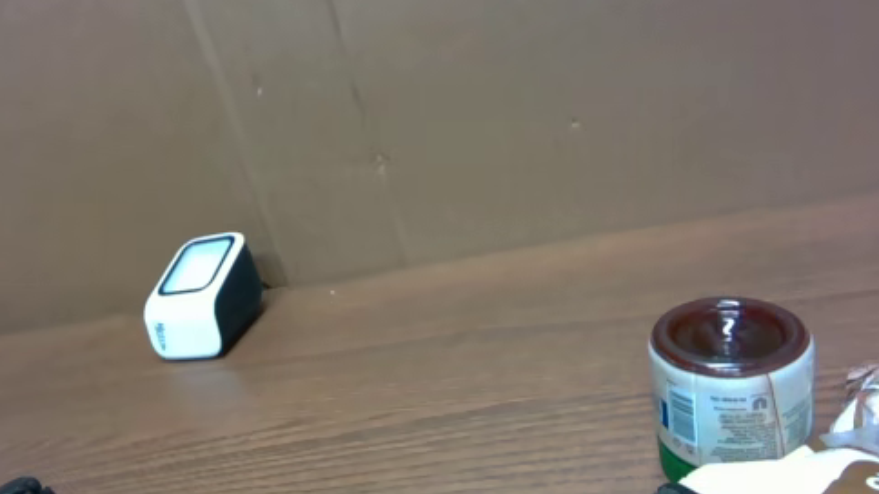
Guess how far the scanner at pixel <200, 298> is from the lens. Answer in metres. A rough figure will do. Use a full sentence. The scanner at pixel <200, 298> appears at a camera distance of 0.57 m.
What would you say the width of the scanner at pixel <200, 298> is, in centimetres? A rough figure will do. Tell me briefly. The scanner at pixel <200, 298> has a width of 13 cm.
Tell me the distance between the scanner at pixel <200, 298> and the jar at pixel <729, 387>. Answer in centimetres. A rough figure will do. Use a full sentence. The scanner at pixel <200, 298> and the jar at pixel <729, 387> sit about 45 cm from each other.
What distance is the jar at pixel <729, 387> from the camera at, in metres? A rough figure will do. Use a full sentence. The jar at pixel <729, 387> is at a depth of 0.25 m.
